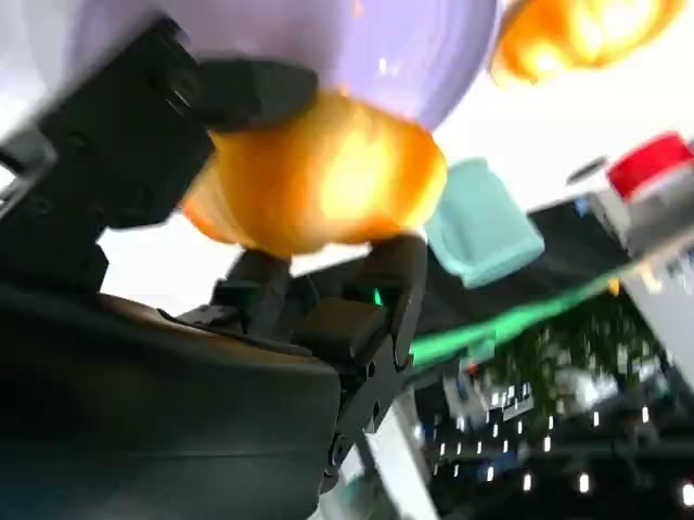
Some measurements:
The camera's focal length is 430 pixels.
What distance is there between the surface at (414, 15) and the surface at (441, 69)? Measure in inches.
about 1.5in

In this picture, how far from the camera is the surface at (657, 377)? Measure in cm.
about 381.6cm

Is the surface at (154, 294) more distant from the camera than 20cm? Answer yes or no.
yes

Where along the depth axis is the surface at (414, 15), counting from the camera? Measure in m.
about 0.199m

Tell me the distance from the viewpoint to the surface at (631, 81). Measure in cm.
about 36.9cm

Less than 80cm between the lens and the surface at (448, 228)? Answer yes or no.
yes

